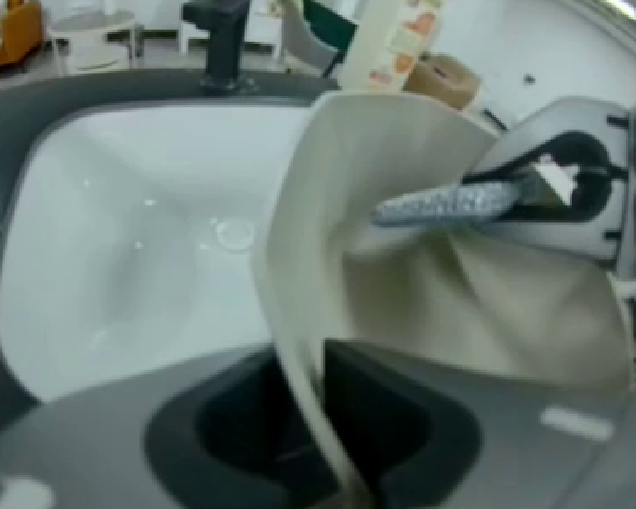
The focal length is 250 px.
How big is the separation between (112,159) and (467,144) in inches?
14.57

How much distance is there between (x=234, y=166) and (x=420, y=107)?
23.4 cm

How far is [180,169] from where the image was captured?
0.281 meters

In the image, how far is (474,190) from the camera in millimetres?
119

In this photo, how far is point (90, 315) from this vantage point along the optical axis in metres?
0.203

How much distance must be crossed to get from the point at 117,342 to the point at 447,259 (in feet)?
1.057

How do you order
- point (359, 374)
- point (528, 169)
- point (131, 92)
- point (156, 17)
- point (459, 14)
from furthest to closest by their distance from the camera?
point (459, 14), point (156, 17), point (131, 92), point (528, 169), point (359, 374)

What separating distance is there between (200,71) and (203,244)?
24.3cm

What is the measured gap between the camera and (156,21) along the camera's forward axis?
4.760 feet

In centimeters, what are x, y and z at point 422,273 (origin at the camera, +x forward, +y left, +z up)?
(20.4, -8.5, -1.6)

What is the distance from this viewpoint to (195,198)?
0.994 ft

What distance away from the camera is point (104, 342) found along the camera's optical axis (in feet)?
0.675

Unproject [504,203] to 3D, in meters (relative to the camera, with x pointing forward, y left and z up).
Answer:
(0.126, -0.107, 0.026)

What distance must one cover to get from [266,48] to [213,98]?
98.33 inches

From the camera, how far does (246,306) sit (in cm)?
29.6

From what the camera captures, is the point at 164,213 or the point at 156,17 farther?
the point at 156,17

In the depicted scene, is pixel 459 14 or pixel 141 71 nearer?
pixel 141 71

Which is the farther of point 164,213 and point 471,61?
point 471,61

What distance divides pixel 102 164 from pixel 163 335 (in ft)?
0.680

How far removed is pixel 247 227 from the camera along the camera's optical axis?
1.096ft

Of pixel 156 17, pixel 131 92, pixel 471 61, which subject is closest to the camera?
pixel 131 92

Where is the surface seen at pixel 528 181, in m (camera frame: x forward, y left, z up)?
(0.141, -0.143, 0.044)

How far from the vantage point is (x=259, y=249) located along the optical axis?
0.097 m
